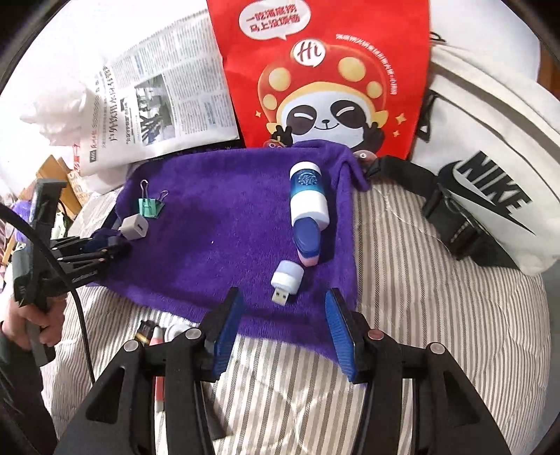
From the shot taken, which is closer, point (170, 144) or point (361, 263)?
point (361, 263)

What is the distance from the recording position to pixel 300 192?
0.669ft

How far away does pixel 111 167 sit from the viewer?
0.786 feet

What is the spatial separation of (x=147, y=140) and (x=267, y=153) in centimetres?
19.2

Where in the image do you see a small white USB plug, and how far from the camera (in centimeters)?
(285, 278), 16.9 centimeters

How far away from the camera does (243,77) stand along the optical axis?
19.6 cm

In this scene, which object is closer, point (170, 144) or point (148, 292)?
point (148, 292)

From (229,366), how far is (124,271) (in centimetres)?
18.3

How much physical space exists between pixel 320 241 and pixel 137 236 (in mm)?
234

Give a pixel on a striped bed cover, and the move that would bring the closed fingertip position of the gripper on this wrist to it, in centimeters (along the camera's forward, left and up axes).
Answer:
(403, 280), offset (5.1, -11.1, -0.4)

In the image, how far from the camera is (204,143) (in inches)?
10.63

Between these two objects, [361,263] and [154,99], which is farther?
[154,99]

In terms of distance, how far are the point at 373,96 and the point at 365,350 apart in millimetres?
234

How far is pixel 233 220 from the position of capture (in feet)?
0.782

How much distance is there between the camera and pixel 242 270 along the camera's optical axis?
20.3 cm

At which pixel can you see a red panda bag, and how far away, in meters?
(322,77), 0.180 meters

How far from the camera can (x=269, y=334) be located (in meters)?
0.137

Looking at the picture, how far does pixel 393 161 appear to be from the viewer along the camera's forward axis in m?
0.232

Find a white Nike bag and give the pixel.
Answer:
(490, 182)

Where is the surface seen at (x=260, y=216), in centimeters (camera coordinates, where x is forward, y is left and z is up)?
(23.6, 2.6, 2.3)

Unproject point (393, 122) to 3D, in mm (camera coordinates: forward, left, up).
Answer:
(202, -128, 134)
